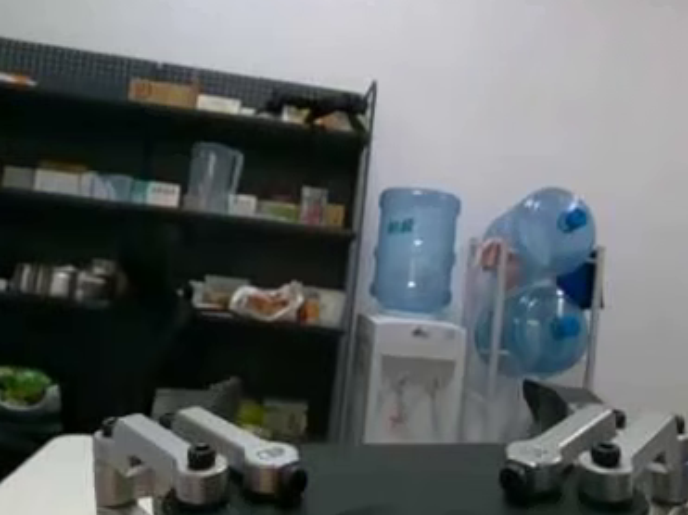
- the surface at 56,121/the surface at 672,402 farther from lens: The surface at 672,402
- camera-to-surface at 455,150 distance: 2.2m
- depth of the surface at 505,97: 2.3m
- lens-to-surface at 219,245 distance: 2.1m
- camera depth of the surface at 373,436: 1.8m
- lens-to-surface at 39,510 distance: 0.5m
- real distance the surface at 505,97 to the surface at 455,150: 0.3m
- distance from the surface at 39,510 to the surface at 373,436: 1.4m
